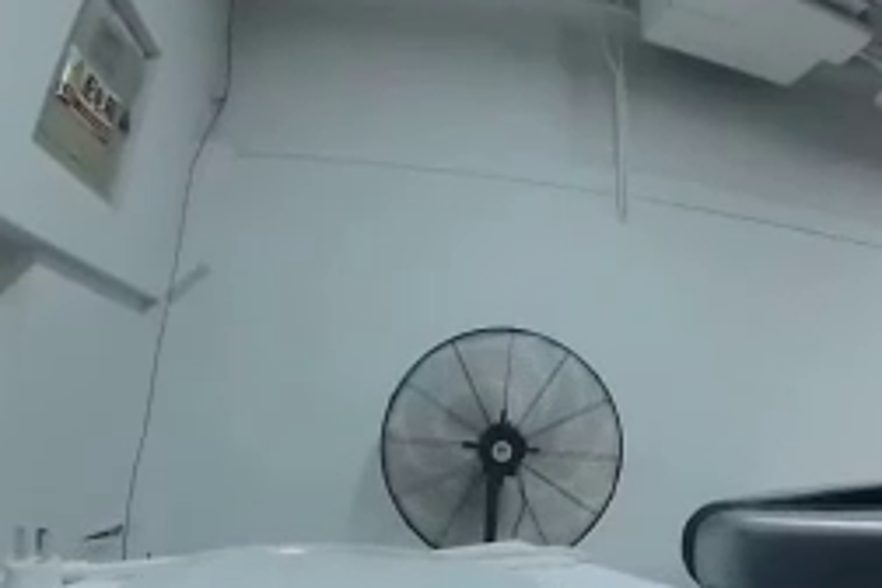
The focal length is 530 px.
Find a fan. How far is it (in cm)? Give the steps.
Pixel: (498, 435)
Edge pixels: (382, 441), (620, 435)
Apparent size = √((620 − 382)² + (441 − 435)²) = 238 px
Physical size ≈ 75.0 cm
Distance = focal length × physical size ÷ apparent size = 530 × 75.0 ÷ 238 = 167.0 cm
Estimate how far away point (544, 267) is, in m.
2.025
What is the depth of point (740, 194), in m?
2.282
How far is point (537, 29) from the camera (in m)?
2.177
